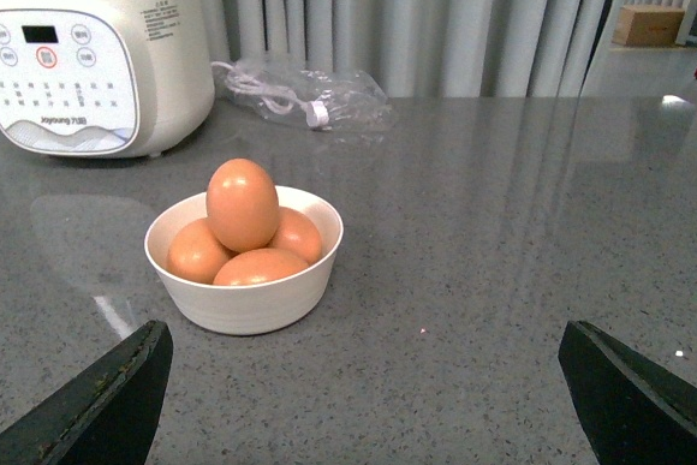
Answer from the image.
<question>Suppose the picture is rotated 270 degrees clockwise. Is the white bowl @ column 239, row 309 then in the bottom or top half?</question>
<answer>Bottom.</answer>
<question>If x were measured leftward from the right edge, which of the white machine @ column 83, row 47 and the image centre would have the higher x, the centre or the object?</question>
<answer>The object.</answer>
